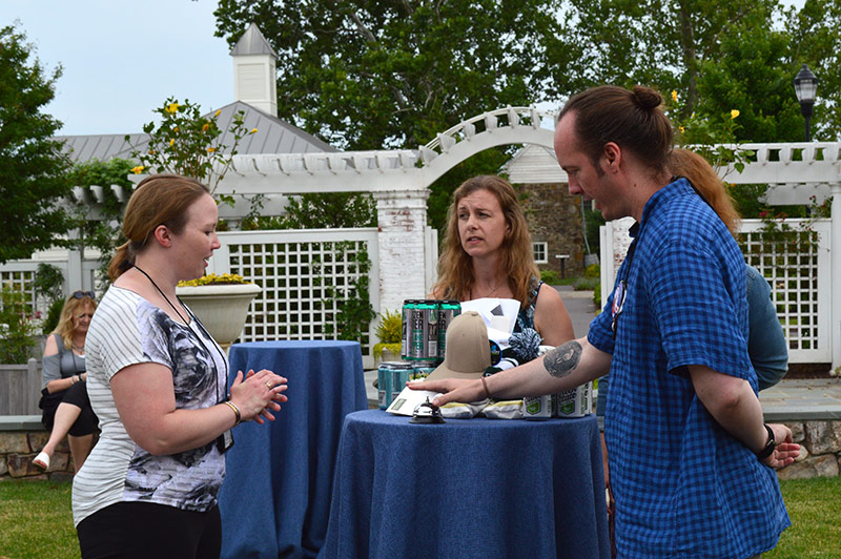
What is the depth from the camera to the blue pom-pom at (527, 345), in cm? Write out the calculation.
Edges: (525, 328), (524, 362)
Actual size parallel to the image plane ~ 10.4 cm
Apparent size = sqrt((525 - 524)**2 + (362 - 328)**2) = 34 px
Focal length ~ 900 px
Distance from the camera = focal length * actual size / apparent size = 900 * 10.4 / 34 = 275.3 cm
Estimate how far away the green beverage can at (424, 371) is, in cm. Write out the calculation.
Edges: (411, 366), (436, 366)
Actual size parallel to the image plane ~ 7.7 cm
Apparent size = 436 - 411 = 25 px
Distance from the camera = focal length * actual size / apparent size = 900 * 7.7 / 25 = 277.2 cm
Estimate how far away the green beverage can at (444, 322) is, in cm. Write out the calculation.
Edges: (443, 300), (441, 361)
Actual size parallel to the image plane ~ 18.8 cm
Apparent size = sqrt((443 - 441)**2 + (361 - 300)**2) = 61 px
Distance from the camera = focal length * actual size / apparent size = 900 * 18.8 / 61 = 277.4 cm
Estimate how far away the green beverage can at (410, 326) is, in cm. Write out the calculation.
Edges: (410, 299), (408, 361)
Actual size parallel to the image plane ~ 19.1 cm
Apparent size = sqrt((410 - 408)**2 + (361 - 299)**2) = 62 px
Distance from the camera = focal length * actual size / apparent size = 900 * 19.1 / 62 = 277.3 cm
